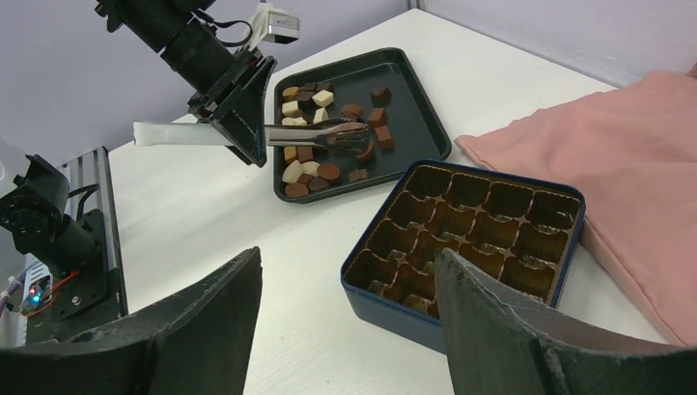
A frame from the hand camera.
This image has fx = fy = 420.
What's the length of the vector from point (303, 110) to point (691, 222)?
1) 54.4 cm
2) 21.2 cm
3) 13.2 cm
4) 33.9 cm
Answer: 1
Am I right that point (393, 279) is closer to the camera than point (558, 44), or not?
1) No
2) Yes
Answer: 2
Depth of point (303, 110) from the viewer?
1) 179.7 cm
2) 71.4 cm
3) 45.0 cm
4) 113.3 cm
Answer: 2
Taking depth into account, what's the distance between point (393, 279) and point (313, 103)?
1) 63.2 cm
2) 41.9 cm
Answer: 2
What's the camera's distance to point (391, 86)?
1) 110.5 cm
2) 71.2 cm
Answer: 2
How much distance separates the camera from point (313, 103)?
1) 35.0 cm
2) 71.8 cm
Answer: 2
Give an estimate of the distance between point (558, 44) and point (107, 123).
1) 40.5 cm
2) 81.1 cm
3) 10.1 cm
4) 20.2 cm
Answer: 2
Camera-to-point (107, 123) range?
1) 79.8 cm
2) 41.0 cm
Answer: 1
